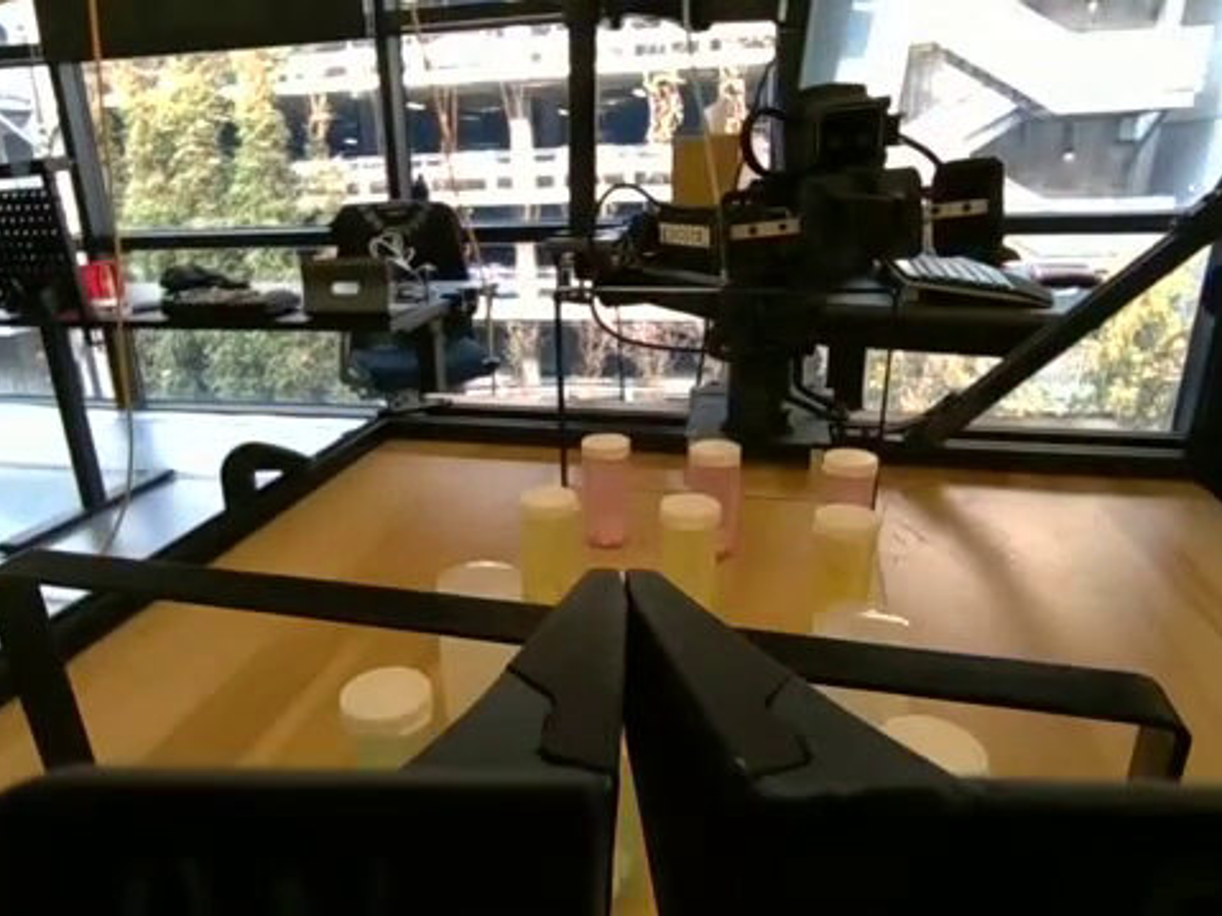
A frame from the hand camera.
What's the grasp width for the white cap at (383, 700) (meters)?
=> roughly 0.028 meters
the white cap at (383, 700) or the pink bottle at (605, 447) nearer to camera
=> the white cap
Tell me how far into the scene the yellowish bottle at (690, 511) sits, measured from the camera. (in meters)
=> roughly 0.369 meters
